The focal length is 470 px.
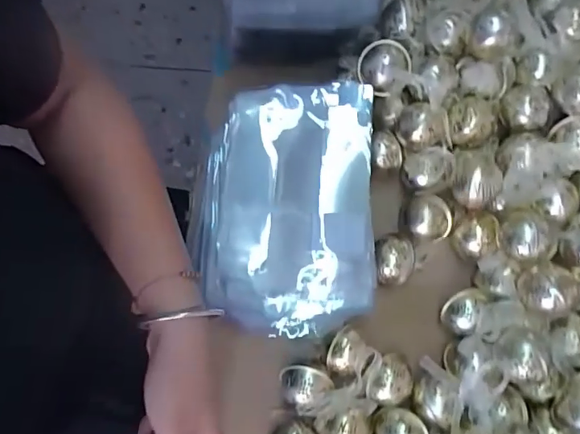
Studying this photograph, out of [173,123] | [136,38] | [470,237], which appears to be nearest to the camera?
[470,237]

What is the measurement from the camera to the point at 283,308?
0.522 metres

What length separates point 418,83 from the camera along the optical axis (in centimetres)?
53.4

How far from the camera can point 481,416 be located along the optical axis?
47.4 cm

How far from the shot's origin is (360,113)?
0.563m

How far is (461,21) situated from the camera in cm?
55.0

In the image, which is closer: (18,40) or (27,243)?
(18,40)

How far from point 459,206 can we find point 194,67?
1294mm

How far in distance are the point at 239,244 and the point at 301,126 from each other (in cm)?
15.1

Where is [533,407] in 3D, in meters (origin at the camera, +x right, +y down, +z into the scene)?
(0.260, 0.204, 0.490)

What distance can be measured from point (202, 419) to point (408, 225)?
1.067 ft

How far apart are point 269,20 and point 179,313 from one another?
35.4 centimetres

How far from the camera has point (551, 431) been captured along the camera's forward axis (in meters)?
0.465

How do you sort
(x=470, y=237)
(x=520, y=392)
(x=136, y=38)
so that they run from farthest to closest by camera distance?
(x=136, y=38) > (x=470, y=237) > (x=520, y=392)

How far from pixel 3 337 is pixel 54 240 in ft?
0.360

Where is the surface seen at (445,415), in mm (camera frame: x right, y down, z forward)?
(162, 207, 482)

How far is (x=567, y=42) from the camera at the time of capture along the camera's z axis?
1.717 feet

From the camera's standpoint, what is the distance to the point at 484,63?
21.14 inches

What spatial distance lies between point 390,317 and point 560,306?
0.601 ft

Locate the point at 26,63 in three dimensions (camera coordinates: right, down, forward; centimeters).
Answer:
(-18.3, -10.7, 33.8)

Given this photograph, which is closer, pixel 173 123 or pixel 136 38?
pixel 173 123

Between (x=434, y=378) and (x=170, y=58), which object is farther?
(x=170, y=58)

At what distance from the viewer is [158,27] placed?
1.664 metres
